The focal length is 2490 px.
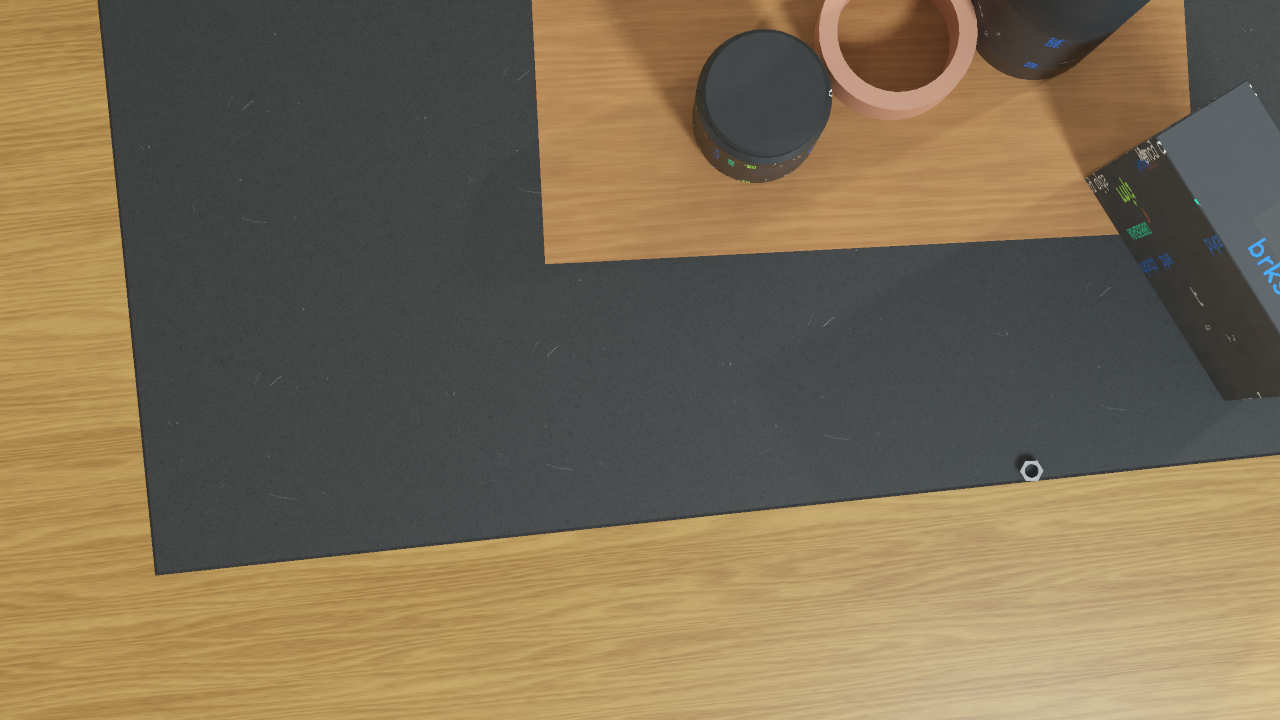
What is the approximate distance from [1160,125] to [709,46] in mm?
293

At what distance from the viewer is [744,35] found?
1466 mm

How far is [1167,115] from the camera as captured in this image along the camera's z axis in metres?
1.595

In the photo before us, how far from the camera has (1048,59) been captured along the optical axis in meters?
1.511

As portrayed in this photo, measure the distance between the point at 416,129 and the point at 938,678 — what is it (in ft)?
3.563

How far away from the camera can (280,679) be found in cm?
247.2

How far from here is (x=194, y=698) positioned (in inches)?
97.31

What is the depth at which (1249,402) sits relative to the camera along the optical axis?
1589 millimetres

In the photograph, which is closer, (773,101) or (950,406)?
(773,101)

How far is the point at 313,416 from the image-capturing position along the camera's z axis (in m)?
1.588

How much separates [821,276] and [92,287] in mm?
1113

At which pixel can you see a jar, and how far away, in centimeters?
(760,105), 146.4 centimeters

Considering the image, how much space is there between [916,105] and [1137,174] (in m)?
0.156

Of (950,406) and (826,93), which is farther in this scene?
(950,406)

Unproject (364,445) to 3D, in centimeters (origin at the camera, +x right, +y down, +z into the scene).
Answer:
(-17.6, 5.5, 158.8)

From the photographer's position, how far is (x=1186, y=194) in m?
1.383

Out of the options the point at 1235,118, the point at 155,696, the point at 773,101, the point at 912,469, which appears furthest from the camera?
the point at 155,696

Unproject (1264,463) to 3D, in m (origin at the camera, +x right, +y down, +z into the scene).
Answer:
(0.622, 0.103, 2.480)
